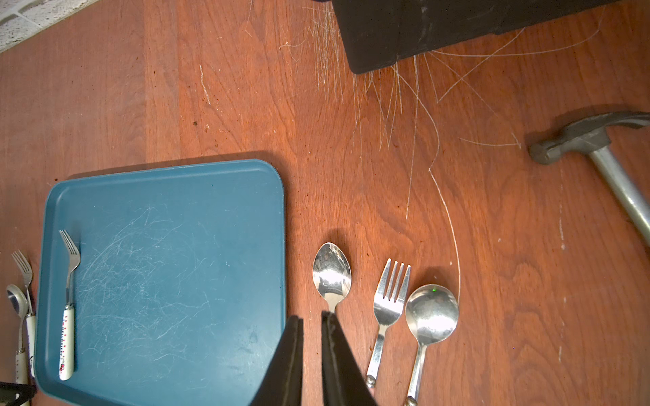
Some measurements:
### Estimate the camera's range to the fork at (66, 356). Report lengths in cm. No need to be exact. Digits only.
30

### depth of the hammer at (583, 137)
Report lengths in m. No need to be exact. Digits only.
0.15

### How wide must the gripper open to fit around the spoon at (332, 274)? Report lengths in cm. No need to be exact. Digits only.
4

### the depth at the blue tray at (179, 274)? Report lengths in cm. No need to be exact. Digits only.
26

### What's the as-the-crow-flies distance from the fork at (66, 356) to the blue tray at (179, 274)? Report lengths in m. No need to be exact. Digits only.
0.21

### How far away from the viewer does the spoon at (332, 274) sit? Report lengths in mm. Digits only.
198

